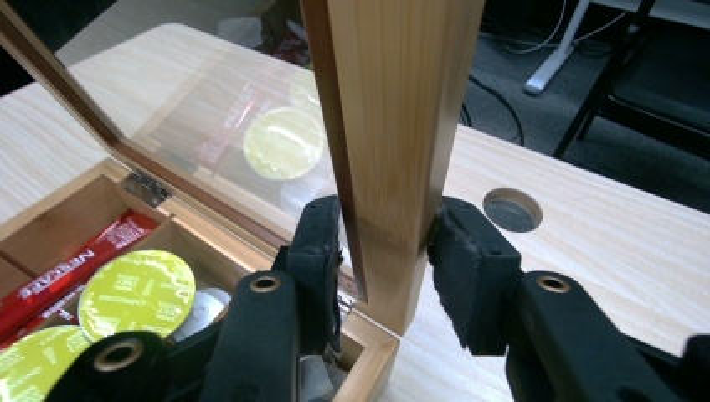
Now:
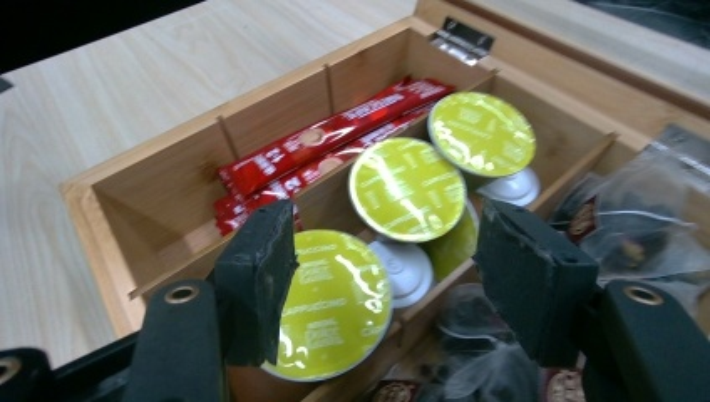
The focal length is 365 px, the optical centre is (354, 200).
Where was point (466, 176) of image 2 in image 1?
hidden
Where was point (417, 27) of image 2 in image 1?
[109, 173]
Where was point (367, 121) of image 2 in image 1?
[46, 295]
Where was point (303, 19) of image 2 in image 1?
[60, 135]
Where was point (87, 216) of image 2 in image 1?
out of view
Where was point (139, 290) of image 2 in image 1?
out of view
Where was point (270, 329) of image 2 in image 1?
on the gripper
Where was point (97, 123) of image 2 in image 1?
out of view
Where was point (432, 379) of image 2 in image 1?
out of view
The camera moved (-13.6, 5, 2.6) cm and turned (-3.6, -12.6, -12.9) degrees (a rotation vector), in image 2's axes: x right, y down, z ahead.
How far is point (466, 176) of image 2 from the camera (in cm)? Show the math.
Match in image 1: hidden, so can't triangulate
Depth ≈ 17.4 cm
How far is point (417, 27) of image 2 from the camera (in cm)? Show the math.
Match in image 1: (109, 173)
Lens distortion: small
Corrected for the turn = (109, 173) rotated by (3.6, 12.6, 12.9) degrees = (222, 114)
Shift in x = 222 − 417 = -195 px
Pixels from centre = 222 − 354 = -132 px
Depth = (focal length × move right − pixels from centre × move ahead) / shift = (365 × (-13.6) − (-132) × 2.6) / (-195) = (-4964 − (-343.2)) / (-195) = -4620.8 / (-195) = 23.7 cm
